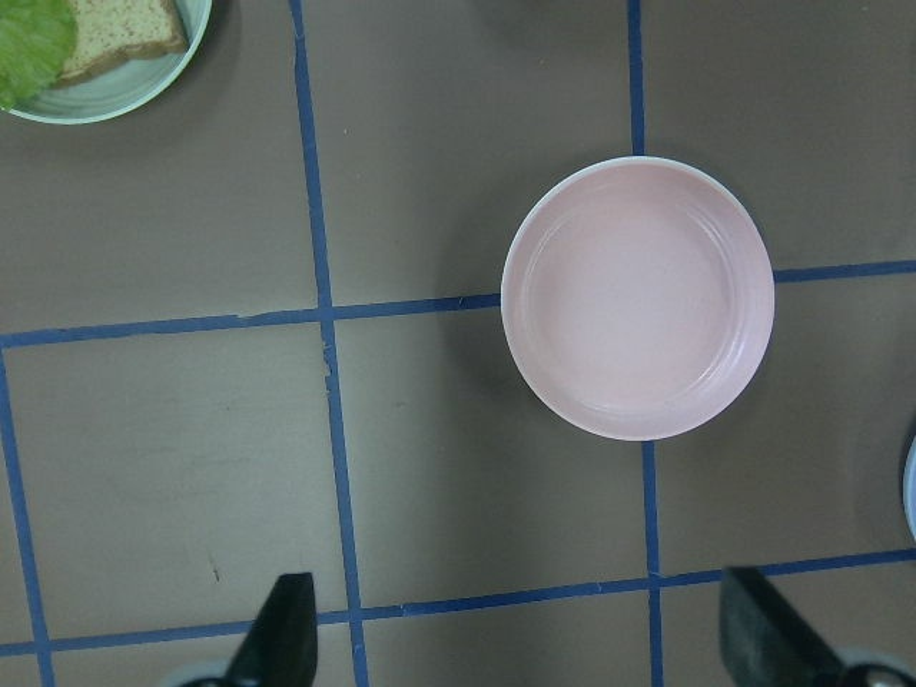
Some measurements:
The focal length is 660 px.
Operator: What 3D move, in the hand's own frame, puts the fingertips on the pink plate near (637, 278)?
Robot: It's 12.2 cm right, 7.2 cm up and 35.6 cm forward.
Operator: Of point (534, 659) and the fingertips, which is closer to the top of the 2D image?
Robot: The fingertips are nearer the top of the 2D image than point (534, 659).
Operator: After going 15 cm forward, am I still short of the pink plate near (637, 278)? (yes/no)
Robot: yes
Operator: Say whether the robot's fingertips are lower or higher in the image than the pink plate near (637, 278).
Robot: In the image, the robot's fingertips appear lower than the pink plate near (637, 278).
